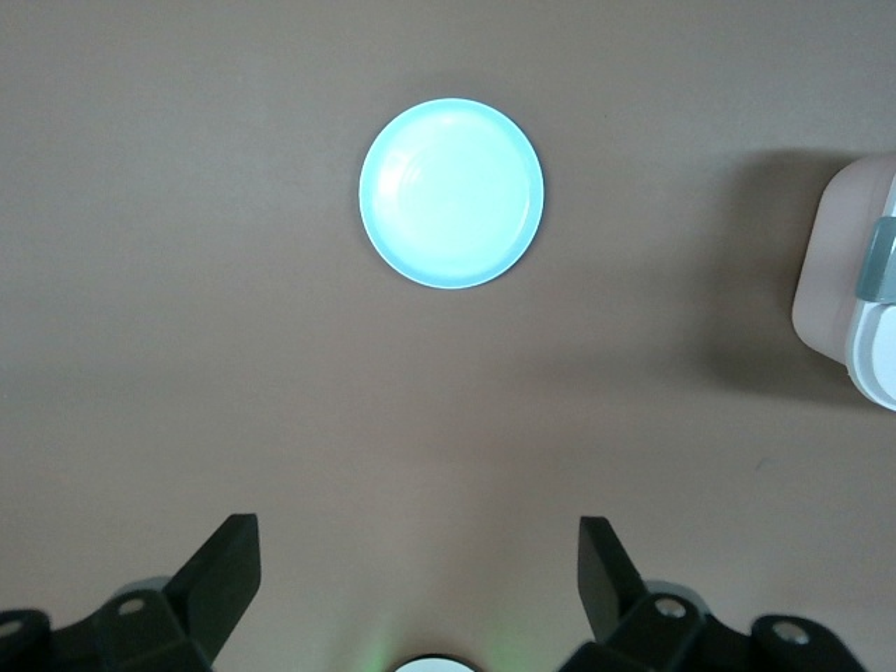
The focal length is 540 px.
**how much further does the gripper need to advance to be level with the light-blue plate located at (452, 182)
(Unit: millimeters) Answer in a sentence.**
The forward distance from the fingertips along the gripper's pointing direction to the light-blue plate located at (452, 182) is 404 mm.

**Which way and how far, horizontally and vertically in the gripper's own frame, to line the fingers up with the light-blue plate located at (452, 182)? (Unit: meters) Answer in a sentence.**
To center the light-blue plate located at (452, 182) on the tool axis, the gripper moves 0.010 m to the right and 0.189 m up.

